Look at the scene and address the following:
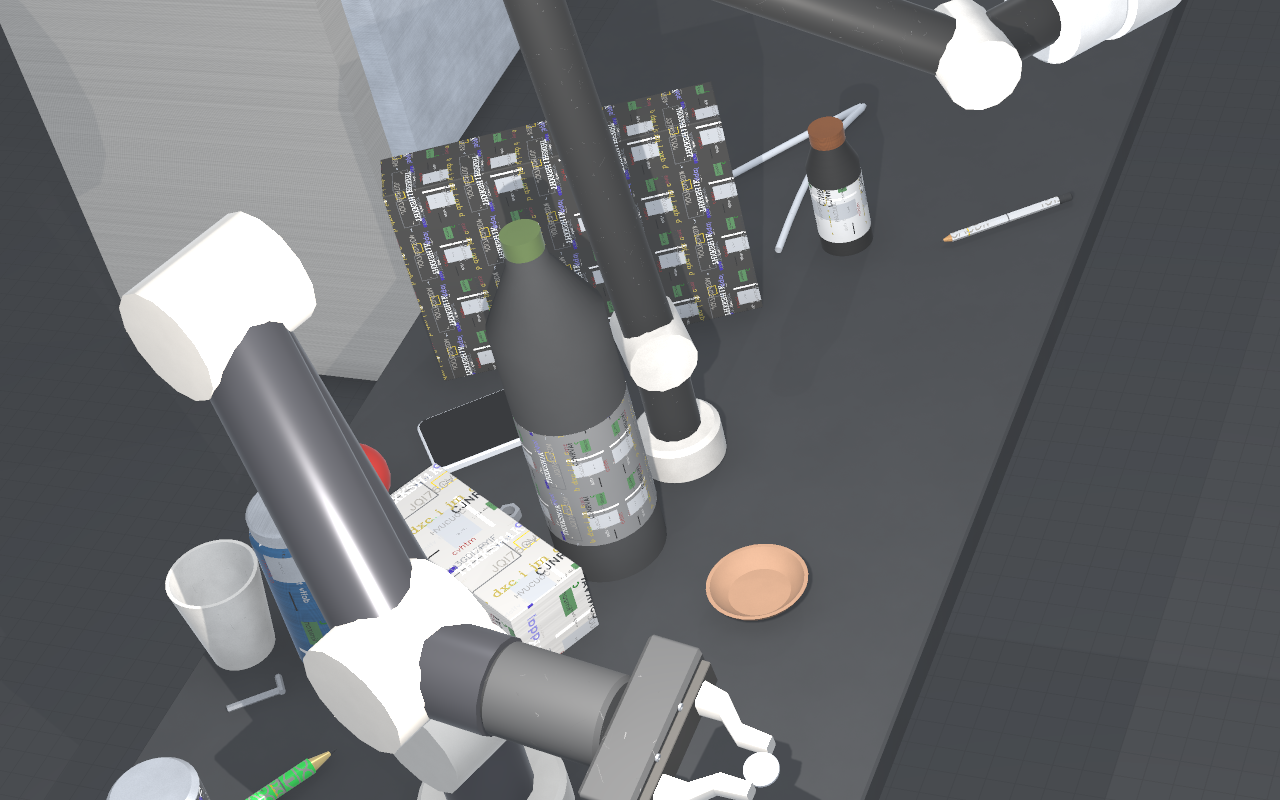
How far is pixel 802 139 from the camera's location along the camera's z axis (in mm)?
2365

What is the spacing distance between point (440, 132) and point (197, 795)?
81.75 inches

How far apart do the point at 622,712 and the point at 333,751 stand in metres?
0.450

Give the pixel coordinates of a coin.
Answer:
[761,769]

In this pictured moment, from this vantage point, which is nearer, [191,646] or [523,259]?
[523,259]

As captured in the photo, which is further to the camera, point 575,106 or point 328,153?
point 328,153

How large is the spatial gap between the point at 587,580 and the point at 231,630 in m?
0.273

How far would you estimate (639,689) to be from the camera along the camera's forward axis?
1.532m

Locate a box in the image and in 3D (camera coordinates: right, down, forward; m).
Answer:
(529,181), at (-0.089, -0.176, 2.093)

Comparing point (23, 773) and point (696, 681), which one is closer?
point (696, 681)

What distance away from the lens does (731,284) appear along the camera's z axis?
2184 millimetres

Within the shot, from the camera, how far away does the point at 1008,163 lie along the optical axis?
2.282 meters

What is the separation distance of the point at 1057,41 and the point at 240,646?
76.0cm

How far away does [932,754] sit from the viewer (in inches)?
108.59

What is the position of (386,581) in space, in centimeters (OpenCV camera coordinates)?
(-15.4, 11.0, 157.6)

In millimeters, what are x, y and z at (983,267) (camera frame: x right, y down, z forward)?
(289, -111, 2184)

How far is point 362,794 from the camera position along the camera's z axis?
1.886 meters

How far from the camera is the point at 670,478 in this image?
6.745ft

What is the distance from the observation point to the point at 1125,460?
3025mm
